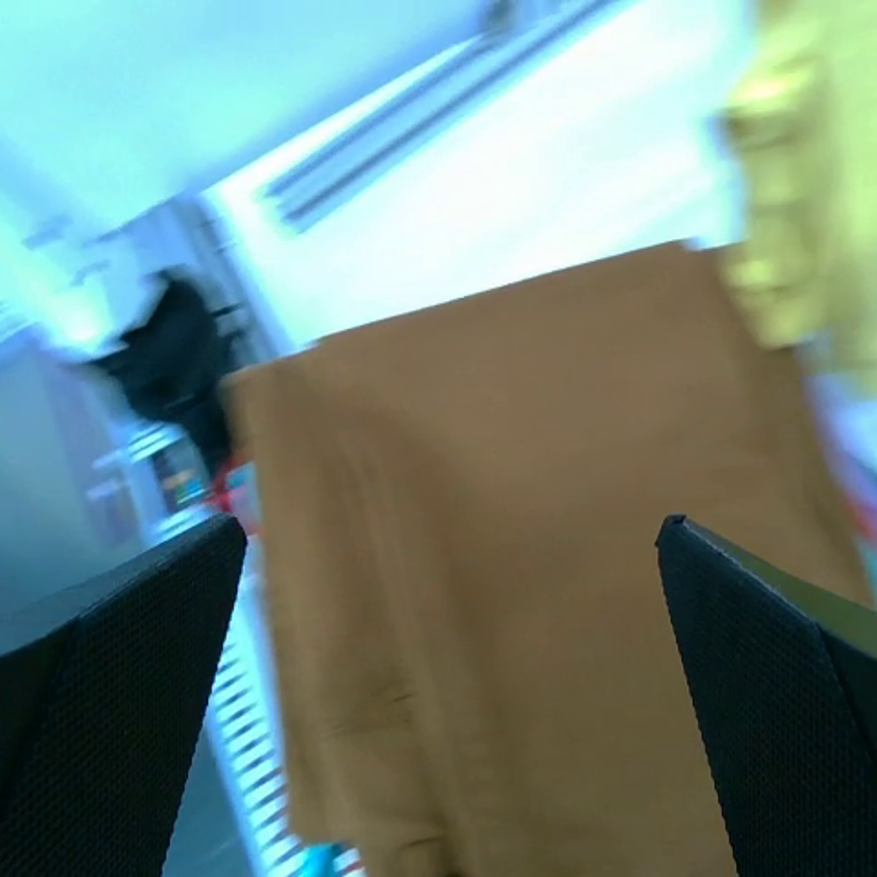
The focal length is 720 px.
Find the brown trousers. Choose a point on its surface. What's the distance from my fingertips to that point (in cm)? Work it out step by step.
Where the fingertips would meet: at (451, 525), depth ≈ 14.9 cm
Brown trousers: at (505, 441), depth ≈ 31.8 cm
Ahead = object depth − fingertip depth = 31.8 − 14.9 = 16.9 cm
Right of the fingertips ≈ 2.2 cm
Down from the fingertips ≈ -1.8 cm
Total distance = √(ahead² + right² + down²) = √(16.9² + 2.2² + (-1.8)²) = 17.1 cm
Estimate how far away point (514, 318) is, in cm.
33.0
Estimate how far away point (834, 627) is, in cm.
8.7
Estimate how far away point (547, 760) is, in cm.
25.8
